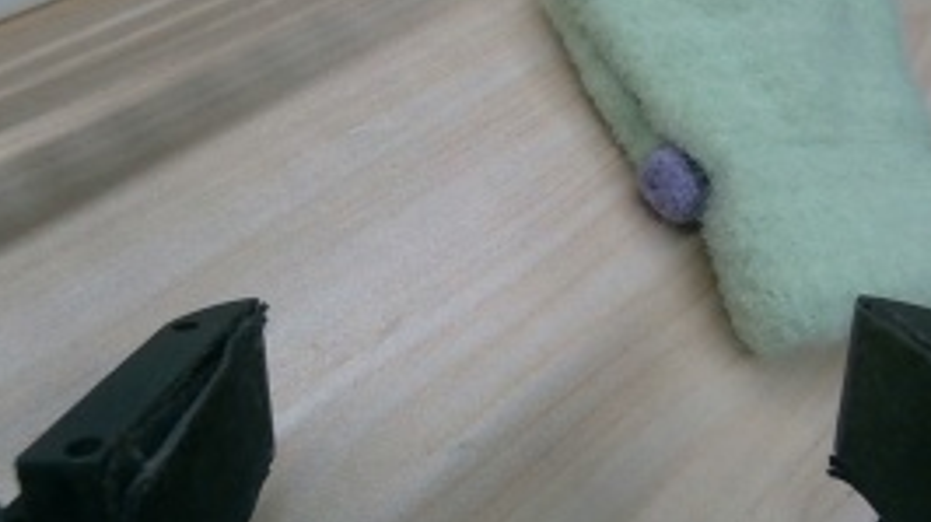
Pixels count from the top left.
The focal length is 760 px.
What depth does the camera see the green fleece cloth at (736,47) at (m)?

around 0.156 meters

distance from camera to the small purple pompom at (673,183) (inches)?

around 5.7 inches

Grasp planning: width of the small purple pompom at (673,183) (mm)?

around 15 millimeters

